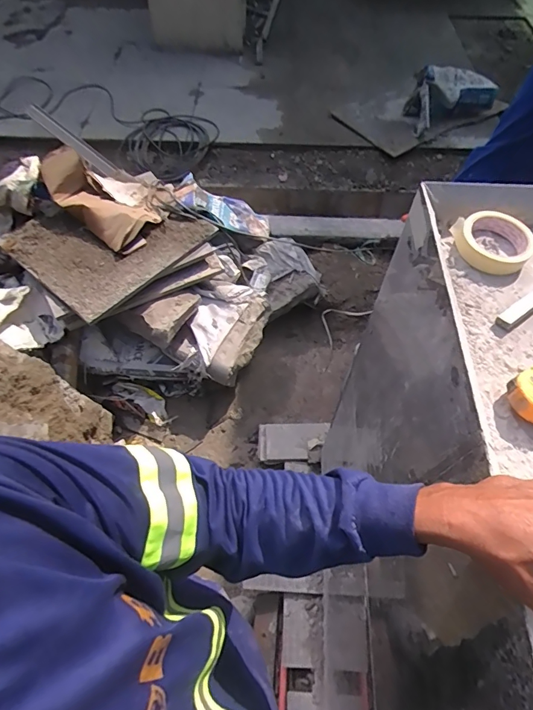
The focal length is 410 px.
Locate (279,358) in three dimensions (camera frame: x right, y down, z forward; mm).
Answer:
(56, 14, 1779)

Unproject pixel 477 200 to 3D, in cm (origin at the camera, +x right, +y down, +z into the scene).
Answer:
(29.7, -21.8, 57.9)

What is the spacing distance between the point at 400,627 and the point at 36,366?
131.5 centimetres

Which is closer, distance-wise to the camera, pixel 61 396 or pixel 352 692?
pixel 352 692

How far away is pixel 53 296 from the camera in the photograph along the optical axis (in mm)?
1398

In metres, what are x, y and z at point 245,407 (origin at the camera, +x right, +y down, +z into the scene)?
(-0.083, 0.210, 1.637)

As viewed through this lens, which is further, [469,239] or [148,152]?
[148,152]

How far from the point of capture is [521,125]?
0.853 metres

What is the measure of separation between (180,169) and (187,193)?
781 millimetres

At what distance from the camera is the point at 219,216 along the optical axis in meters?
1.710

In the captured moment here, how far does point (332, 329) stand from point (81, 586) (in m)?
1.670

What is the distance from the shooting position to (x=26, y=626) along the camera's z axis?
0.661 ft

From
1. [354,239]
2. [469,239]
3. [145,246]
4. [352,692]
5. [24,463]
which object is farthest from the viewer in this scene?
[354,239]

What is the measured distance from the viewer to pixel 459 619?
3.683ft

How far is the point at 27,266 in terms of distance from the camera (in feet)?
4.783

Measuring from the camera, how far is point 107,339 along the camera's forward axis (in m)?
1.522

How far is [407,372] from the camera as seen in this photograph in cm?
59.1

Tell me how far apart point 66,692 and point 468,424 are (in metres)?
0.371

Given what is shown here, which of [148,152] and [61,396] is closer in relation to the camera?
[61,396]

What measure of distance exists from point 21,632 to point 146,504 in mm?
134

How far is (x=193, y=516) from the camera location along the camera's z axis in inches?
14.18

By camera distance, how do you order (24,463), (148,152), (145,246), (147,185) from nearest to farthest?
(24,463) < (145,246) < (147,185) < (148,152)

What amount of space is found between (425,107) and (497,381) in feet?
7.907
